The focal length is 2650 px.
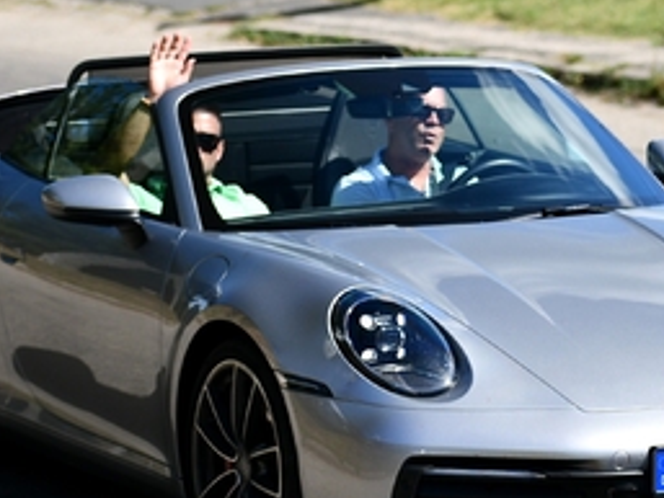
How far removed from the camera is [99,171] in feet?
25.3

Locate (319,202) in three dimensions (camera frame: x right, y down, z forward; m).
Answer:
(-0.03, -0.13, 7.21)

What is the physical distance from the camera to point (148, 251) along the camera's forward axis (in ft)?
23.1

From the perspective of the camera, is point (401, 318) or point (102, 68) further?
point (102, 68)

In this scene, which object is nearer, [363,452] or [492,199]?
[363,452]

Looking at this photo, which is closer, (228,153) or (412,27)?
(228,153)

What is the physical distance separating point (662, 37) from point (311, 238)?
12.1 meters

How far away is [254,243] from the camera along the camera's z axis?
6.76 meters

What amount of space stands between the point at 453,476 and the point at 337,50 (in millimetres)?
2376

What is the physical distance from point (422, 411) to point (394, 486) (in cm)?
18

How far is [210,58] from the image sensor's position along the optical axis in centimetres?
835

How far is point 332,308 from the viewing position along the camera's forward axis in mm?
6290

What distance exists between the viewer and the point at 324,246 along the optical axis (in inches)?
264

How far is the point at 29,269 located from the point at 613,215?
1679 millimetres

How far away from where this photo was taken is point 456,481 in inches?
237

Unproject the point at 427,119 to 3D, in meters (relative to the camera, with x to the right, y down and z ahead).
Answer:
(0.27, -0.36, 7.43)

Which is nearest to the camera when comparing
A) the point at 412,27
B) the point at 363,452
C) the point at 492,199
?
the point at 363,452

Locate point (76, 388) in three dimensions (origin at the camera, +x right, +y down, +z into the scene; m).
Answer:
(-0.70, 0.38, 7.34)

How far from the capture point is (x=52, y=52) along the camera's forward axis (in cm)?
2004

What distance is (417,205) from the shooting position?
711 cm

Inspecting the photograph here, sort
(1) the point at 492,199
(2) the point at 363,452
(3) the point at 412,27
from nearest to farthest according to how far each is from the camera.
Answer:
(2) the point at 363,452 < (1) the point at 492,199 < (3) the point at 412,27

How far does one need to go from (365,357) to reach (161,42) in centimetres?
182

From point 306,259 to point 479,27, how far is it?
13.8 metres
